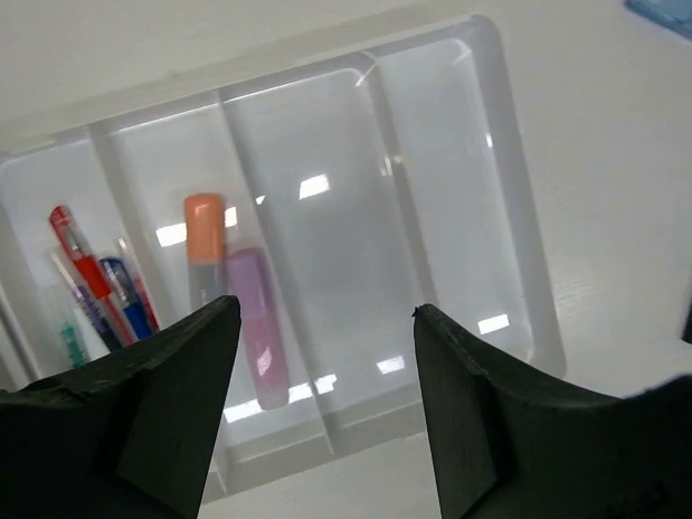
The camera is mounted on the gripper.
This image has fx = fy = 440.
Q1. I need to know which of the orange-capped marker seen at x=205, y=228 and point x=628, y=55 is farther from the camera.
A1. point x=628, y=55

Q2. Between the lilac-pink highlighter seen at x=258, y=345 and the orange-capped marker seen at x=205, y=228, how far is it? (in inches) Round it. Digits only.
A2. 4

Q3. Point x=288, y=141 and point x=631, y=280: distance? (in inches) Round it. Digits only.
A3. 12

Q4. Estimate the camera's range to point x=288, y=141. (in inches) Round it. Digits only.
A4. 12

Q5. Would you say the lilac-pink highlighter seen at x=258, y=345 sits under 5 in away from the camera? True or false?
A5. False

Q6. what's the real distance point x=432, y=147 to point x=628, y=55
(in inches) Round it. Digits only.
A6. 7

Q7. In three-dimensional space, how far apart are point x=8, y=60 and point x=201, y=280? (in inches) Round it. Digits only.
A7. 7

